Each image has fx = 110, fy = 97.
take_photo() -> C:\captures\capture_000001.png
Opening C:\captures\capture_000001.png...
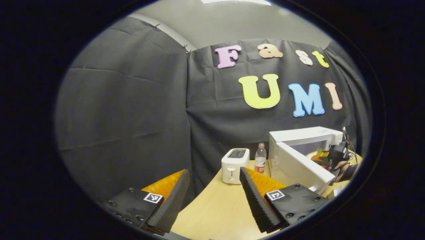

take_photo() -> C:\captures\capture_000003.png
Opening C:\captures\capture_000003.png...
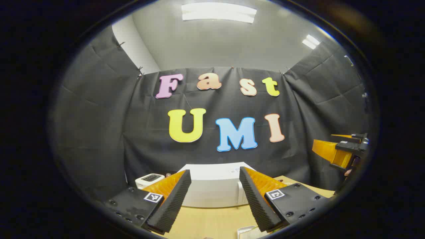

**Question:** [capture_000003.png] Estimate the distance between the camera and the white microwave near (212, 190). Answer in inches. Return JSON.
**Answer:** {"result_in": 16.3}

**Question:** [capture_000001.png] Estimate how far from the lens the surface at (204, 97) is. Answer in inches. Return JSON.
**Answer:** {"result_in": 37.1}

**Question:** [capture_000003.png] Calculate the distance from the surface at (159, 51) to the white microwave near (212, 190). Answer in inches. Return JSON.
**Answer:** {"result_in": 125.8}

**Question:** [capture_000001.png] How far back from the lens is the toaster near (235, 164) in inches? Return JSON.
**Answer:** {"result_in": 19.0}

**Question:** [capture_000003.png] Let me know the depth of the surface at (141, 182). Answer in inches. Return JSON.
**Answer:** {"result_in": 17.4}

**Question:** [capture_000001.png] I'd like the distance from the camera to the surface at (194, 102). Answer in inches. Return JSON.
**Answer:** {"result_in": 37.8}

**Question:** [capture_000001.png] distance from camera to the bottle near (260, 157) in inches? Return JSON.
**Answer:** {"result_in": 21.2}

